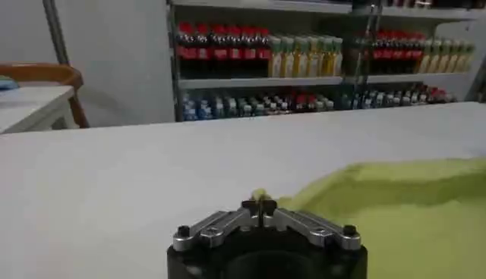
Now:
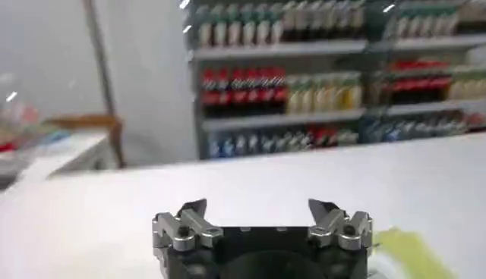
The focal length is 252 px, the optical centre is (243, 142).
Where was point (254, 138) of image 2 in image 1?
[232, 100]
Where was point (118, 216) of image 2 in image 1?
[117, 181]
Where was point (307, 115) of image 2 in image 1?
[290, 79]
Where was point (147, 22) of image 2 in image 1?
out of view
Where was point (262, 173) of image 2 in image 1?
[272, 134]
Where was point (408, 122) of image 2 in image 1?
[379, 92]
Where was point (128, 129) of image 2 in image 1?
[86, 85]
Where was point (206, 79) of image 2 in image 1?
[183, 32]
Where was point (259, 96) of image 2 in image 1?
[242, 55]
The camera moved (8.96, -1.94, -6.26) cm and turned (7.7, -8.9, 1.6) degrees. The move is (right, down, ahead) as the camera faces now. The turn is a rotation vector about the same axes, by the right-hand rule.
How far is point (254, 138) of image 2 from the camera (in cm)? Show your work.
Match in image 1: (232, 100)
Lens distortion: small
Without the rotation = (232, 100) rotated by (-7.7, 8.9, -1.6) degrees = (271, 134)
Disparity in x = 271 − 254 = 17 px
Pixels from centre = 271 − 243 = 28 px
Depth = (focal length × move right − pixels from centre × move ahead) / disparity = (252 × 8.96 − 28 × (-6.26)) / 17 = (2257.92 − (-175.28)) / 17 = 2433.2 / 17 = 143.1 cm
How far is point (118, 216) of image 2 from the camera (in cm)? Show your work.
Match in image 1: (117, 181)
Lens distortion: small
Without the rotation = (117, 181) rotated by (-7.7, 8.9, -1.6) degrees = (161, 216)
Disparity in x = 161 − 118 = 43 px
Pixels from centre = 161 − 243 = -82 px
Depth = (focal length × move right − pixels from centre × move ahead) / disparity = (252 × 8.96 − (-82) × (-6.26)) / 43 = (2257.92 − 513.32) / 43 = 1744.6 / 43 = 40.6 cm
